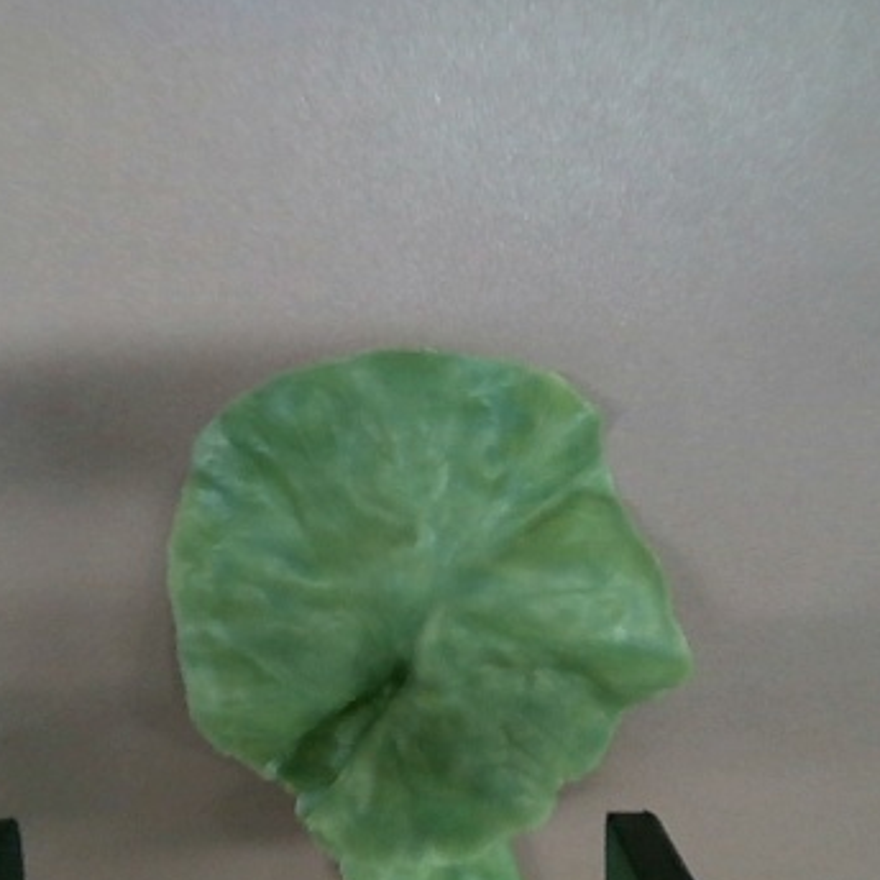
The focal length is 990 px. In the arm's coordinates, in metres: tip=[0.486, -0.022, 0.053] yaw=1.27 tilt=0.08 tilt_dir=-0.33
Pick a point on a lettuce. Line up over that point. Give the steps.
Lettuce: pixel (413, 620)
Going straight down, the gripper lands at: (330, 694)
Gap right in the image ~ 0.019 m
Gap up in the image ~ 0.017 m
Image right, in the arm's axes = (cos(yaw), sin(yaw)) = (cos(1.27), sin(1.27)) = (0.296, 0.955)
Image up, in the arm's axes = (-sin(yaw), cos(yaw)) = (-0.955, 0.296)
Move = gap right * image right + gap up * image up = 0.019 * (0.296, 0.955) + 0.017 * (-0.955, 0.296) = (-0.011, 0.023) m
Goal = tip + move = (0.486, -0.022) + (-0.011, 0.023) = (0.475, 0.001) m
Distance to move = sqrt((-0.011)**2 + 0.023**2) = 0.025 m
Already lined up (within 0.02 m)? 0.025 >= 0.02, so no
